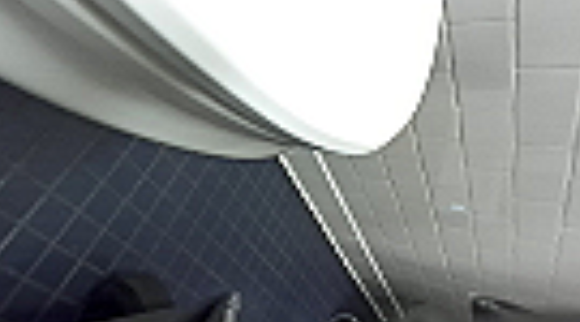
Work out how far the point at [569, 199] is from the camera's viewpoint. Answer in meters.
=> 0.663 m
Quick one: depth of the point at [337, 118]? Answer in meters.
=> 0.167 m
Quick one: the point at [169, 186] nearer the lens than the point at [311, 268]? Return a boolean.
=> True
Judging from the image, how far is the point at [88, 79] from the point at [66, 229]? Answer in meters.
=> 0.469 m
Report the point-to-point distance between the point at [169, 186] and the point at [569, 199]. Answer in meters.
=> 0.693 m
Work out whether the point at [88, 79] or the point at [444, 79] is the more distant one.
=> The point at [444, 79]
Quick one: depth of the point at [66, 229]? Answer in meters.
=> 0.522 m
